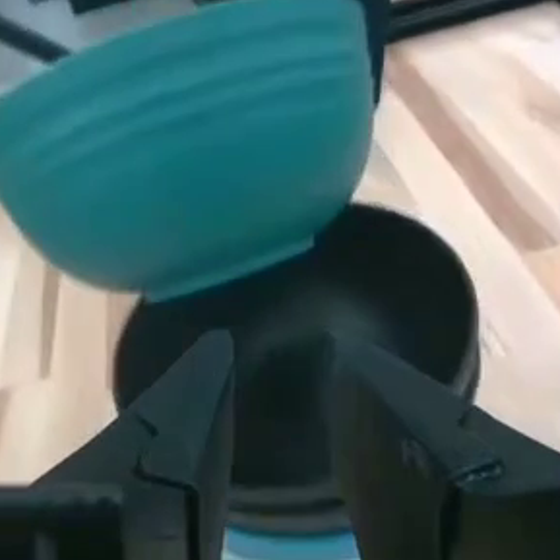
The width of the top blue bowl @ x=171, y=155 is twelve centimetres.
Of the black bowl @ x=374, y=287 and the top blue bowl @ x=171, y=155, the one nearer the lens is the top blue bowl.
